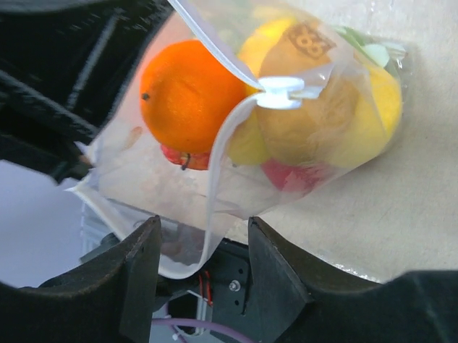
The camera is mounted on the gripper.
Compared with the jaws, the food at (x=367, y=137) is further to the right in the image.
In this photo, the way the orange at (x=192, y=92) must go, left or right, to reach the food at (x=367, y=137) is right.
